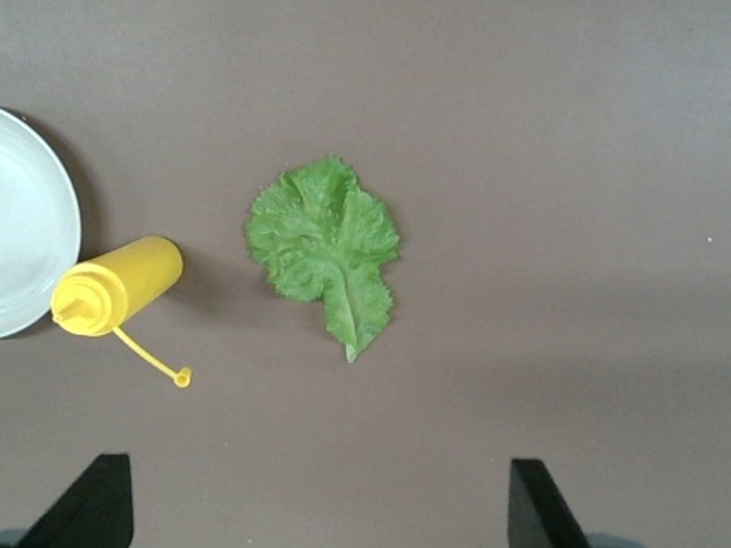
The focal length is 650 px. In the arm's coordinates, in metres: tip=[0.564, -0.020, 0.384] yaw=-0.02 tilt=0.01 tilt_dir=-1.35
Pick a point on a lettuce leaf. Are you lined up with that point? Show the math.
Lettuce leaf: pixel (322, 235)
Spot straight below the gripper: (349, 255)
Error right in the picture ~ -0.022 m
Error up in the picture ~ 0.016 m
Picture right, in the arm's axes = (cos(yaw), sin(yaw)) = (cos(-0.02), sin(-0.02)) = (1.000, -0.020)
Picture up, in the arm's axes = (-sin(yaw), cos(yaw)) = (0.020, 1.000)
Move = error right * picture right + error up * picture up = -0.022 * (1.000, -0.020) + 0.016 * (0.020, 1.000) = (-0.022, 0.016) m
Target = tip + move = (0.564, -0.020) + (-0.022, 0.016) = (0.542, -0.004) m
Length of the move = sqrt((-0.022)**2 + 0.016**2) = 0.027 m
Lined up (within 0.02 m)? 0.027 >= 0.02, so no
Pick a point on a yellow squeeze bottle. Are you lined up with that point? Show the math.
Yellow squeeze bottle: pixel (104, 290)
Spot straight below the gripper: (349, 255)
Error right in the picture ~ -0.150 m
Error up in the picture ~ -0.001 m
Picture right, in the arm's axes = (cos(yaw), sin(yaw)) = (cos(-0.02), sin(-0.02)) = (1.000, -0.020)
Picture up, in the arm's axes = (-sin(yaw), cos(yaw)) = (0.020, 1.000)
Move = error right * picture right + error up * picture up = -0.150 * (1.000, -0.020) + (-0.001) * (0.020, 1.000) = (-0.150, 0.002) m
Target = tip + move = (0.564, -0.020) + (-0.150, 0.002) = (0.414, -0.018) m
Length of the move = sqrt((-0.150)**2 + 0.002**2) = 0.150 m
Lined up (within 0.02 m)? 0.150 >= 0.02, so no
